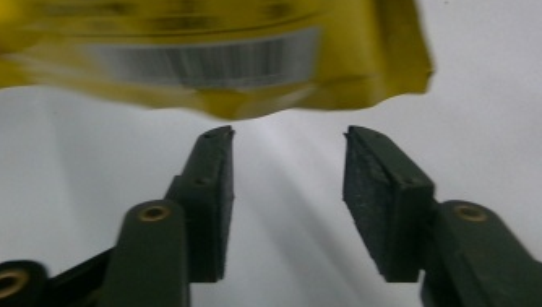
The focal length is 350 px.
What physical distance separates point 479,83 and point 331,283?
0.375 ft

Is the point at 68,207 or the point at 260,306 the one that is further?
the point at 68,207

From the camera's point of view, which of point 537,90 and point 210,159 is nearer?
point 210,159

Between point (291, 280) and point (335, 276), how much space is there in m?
0.016

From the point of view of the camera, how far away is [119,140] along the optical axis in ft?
0.610

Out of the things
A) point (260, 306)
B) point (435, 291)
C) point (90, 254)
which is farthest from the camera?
point (90, 254)

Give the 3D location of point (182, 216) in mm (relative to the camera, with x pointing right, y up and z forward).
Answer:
(-17, -12, 68)

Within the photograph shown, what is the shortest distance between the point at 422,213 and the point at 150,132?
0.487 ft

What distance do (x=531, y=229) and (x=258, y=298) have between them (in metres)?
0.098

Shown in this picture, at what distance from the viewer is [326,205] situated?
0.144 metres

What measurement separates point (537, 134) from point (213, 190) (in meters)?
0.140

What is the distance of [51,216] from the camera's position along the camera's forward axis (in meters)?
0.167

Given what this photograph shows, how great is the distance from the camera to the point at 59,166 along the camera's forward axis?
0.604 feet

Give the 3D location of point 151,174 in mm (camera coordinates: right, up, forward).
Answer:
(-58, -10, 170)

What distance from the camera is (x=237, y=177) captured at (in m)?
0.160

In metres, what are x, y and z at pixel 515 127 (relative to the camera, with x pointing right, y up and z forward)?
(0.101, 0.011, 0.148)

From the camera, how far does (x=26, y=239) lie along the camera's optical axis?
0.162m

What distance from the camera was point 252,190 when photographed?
0.155 meters

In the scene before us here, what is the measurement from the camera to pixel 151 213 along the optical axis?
7.0 cm

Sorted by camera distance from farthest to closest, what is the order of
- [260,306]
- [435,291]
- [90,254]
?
1. [90,254]
2. [260,306]
3. [435,291]

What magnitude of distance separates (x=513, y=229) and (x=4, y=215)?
8.78 inches

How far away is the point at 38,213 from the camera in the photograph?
17.0 cm

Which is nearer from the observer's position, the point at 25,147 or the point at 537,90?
the point at 537,90
